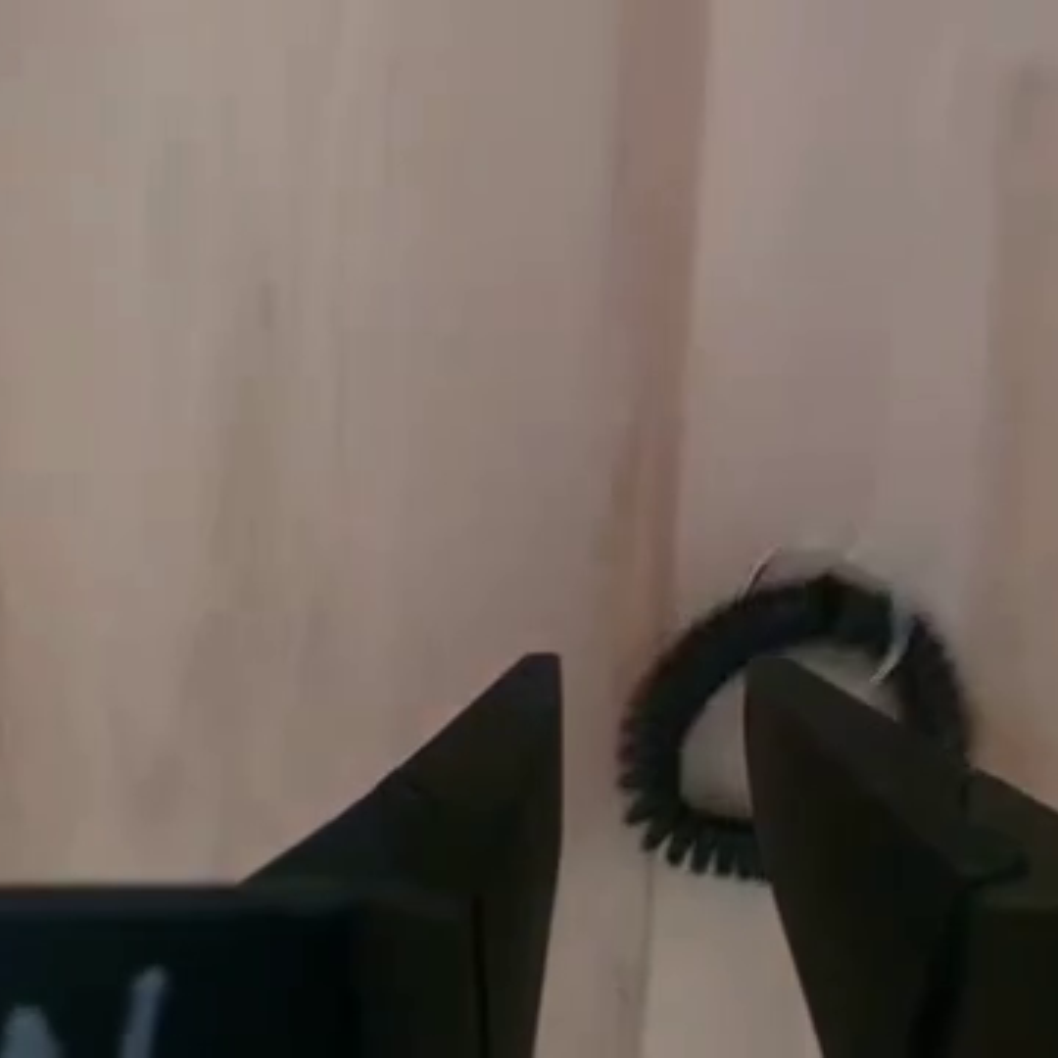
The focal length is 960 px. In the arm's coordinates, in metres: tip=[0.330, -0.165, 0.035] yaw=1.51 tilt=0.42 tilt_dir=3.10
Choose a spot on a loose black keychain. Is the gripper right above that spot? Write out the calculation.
Loose black keychain: pixel (671, 712)
Where the gripper would land: (640, 677)
Error right in the picture ~ 0.005 m
Error up in the picture ~ -0.005 m
Picture right, in the arm's axes = (cos(yaw), sin(yaw)) = (cos(1.51), sin(1.51)) = (0.061, 0.998)
Picture up, in the arm's axes = (-sin(yaw), cos(yaw)) = (-0.998, 0.061)
Move = error right * picture right + error up * picture up = 0.005 * (0.061, 0.998) + (-0.005) * (-0.998, 0.061) = (0.005, 0.005) m
Goal = tip + move = (0.330, -0.165) + (0.005, 0.005) = (0.335, -0.160) m
Length of the move = sqrt(0.005**2 + 0.005**2) = 0.007 m
Lined up (within 0.02 m)? 0.007 < 0.02, so yes
